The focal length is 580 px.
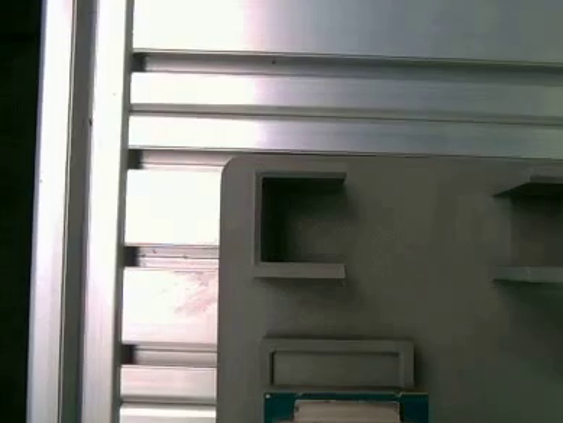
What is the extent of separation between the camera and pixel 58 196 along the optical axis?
0.24 meters

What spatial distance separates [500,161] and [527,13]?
6.4 centimetres

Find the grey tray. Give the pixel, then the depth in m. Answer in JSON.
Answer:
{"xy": [472, 345], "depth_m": 0.220}

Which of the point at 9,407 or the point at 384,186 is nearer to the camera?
the point at 384,186

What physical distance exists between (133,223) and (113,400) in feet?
0.24

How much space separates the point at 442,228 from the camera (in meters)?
0.23

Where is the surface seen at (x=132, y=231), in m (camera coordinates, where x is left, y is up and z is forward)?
(0.061, -0.008, 0.238)

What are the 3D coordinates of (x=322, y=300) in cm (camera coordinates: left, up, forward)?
(-1.6, -3.5, 22.5)

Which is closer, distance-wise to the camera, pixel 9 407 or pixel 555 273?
pixel 555 273

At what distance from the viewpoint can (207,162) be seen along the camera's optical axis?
0.24m

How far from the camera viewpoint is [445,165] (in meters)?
0.23

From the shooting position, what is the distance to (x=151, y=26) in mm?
244

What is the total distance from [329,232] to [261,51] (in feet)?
0.26

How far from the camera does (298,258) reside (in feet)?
0.74

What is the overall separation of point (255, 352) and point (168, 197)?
0.237 feet

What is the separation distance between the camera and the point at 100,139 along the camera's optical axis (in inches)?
9.52

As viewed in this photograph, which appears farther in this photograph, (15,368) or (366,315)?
(15,368)

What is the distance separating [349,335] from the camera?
223mm
